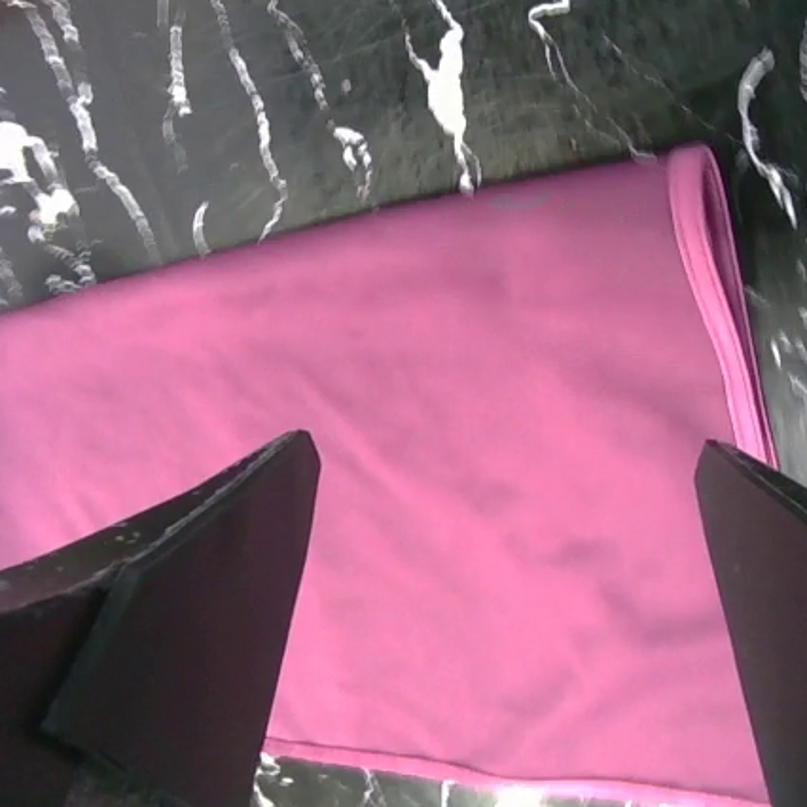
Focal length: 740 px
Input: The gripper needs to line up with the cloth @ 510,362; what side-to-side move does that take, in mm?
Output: Right by 3 mm.
